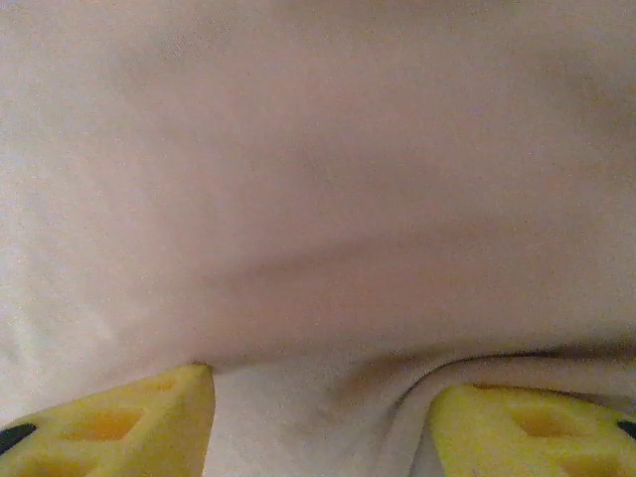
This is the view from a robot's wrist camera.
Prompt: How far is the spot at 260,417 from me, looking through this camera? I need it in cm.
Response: 10.9 centimeters

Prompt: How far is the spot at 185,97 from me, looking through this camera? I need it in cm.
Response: 8.4 centimeters

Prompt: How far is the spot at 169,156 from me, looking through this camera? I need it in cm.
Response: 9.0 centimeters

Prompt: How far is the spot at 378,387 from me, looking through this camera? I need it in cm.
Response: 9.1 centimeters

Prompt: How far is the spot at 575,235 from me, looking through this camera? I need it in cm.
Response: 6.9 centimeters

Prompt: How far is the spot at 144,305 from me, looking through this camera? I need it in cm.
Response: 10.9 centimeters

